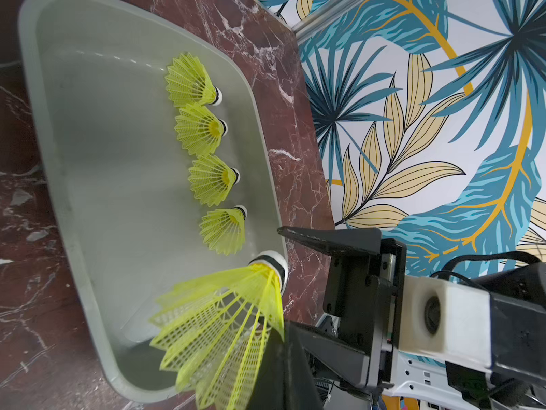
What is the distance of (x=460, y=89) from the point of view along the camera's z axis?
0.514m

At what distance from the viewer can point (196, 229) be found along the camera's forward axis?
1.053 feet

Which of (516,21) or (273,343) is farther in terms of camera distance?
(516,21)

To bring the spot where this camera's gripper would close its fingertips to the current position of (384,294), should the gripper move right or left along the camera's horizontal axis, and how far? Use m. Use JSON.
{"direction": "right", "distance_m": 0.080}

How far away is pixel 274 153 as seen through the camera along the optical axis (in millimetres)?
503

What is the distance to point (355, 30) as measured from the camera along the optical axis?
62.8cm

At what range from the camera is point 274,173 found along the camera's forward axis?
49.0 cm

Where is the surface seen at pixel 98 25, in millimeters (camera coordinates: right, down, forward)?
(-169, -163, 229)

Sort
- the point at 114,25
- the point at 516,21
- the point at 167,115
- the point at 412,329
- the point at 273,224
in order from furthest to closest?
the point at 516,21 → the point at 273,224 → the point at 167,115 → the point at 114,25 → the point at 412,329

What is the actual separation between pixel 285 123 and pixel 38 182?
45.2 centimetres

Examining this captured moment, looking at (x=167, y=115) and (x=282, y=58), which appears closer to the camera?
(x=167, y=115)

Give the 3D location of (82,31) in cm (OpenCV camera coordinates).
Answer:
(-18.2, -15.5, 22.7)

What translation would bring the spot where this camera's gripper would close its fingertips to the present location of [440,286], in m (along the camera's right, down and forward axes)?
(0.088, -0.008, 0.027)

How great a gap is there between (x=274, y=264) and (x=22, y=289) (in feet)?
0.693

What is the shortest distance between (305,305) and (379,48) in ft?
2.119

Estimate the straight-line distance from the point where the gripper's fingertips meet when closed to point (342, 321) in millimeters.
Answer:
127

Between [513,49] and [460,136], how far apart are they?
0.175 m

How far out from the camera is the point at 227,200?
1.218 ft

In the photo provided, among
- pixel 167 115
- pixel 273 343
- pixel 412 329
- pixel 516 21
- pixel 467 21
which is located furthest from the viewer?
pixel 467 21

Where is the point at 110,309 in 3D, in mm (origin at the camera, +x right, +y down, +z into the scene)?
(-160, 96, 233)

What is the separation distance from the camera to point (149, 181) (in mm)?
282

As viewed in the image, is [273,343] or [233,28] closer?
[273,343]

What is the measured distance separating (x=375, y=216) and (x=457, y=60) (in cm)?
40.0

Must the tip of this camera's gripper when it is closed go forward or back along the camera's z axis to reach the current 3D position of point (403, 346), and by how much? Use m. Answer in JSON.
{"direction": "forward", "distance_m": 0.055}

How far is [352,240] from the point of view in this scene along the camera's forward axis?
0.585 feet

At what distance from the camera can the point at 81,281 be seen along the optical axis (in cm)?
17.4

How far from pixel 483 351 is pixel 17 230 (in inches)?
12.62
